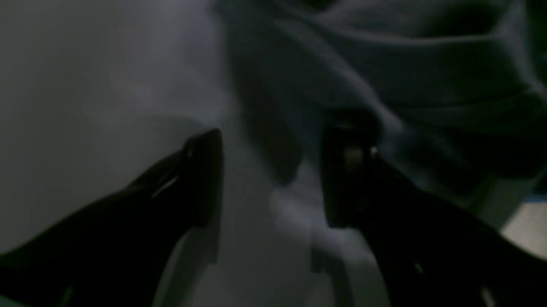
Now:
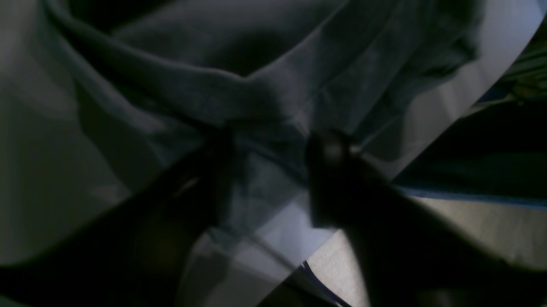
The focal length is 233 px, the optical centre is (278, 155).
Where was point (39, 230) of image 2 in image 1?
[217, 242]
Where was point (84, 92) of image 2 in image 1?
[256, 103]
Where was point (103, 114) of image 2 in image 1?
[272, 125]
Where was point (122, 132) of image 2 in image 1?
[288, 142]
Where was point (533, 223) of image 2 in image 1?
out of view
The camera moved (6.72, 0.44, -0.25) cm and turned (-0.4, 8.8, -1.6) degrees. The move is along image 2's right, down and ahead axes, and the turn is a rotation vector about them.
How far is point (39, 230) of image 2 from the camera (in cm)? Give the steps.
Same point in image 1: (217, 242)
Lens distortion: too large to triangulate
Depth by eye ≈ 10.9 cm
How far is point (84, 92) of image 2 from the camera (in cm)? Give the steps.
Same point in image 1: (256, 103)
Lens distortion: small
Without the rotation = (256, 103) rotated by (0.4, -8.8, 1.6) degrees = (221, 99)
Parallax in x = 221 − 84 = 137 px
Pixels from centre = 221 − 278 = -57 px
Depth = (focal length × move right − pixels from centre × move ahead) / parallax = (233 × 6.72 − (-57) × (-0.25)) / 137 = (1565.76 − 14.25) / 137 = 1551.51 / 137 = 11.3 cm
